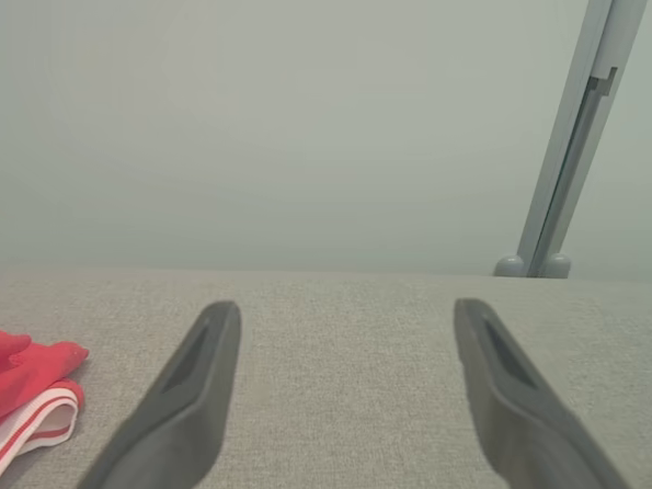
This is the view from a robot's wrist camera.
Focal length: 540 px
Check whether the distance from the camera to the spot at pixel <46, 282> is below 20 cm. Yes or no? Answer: no
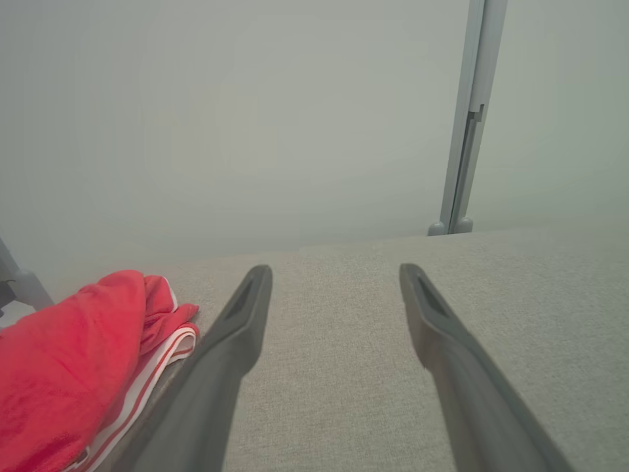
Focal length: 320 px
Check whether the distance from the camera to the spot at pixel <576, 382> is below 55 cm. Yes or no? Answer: yes
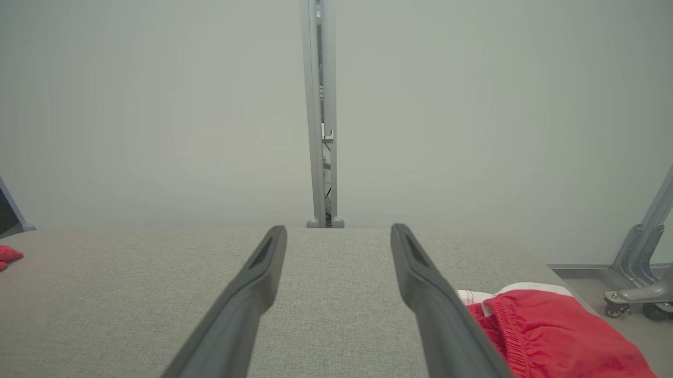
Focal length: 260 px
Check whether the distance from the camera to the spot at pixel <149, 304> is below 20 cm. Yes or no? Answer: no
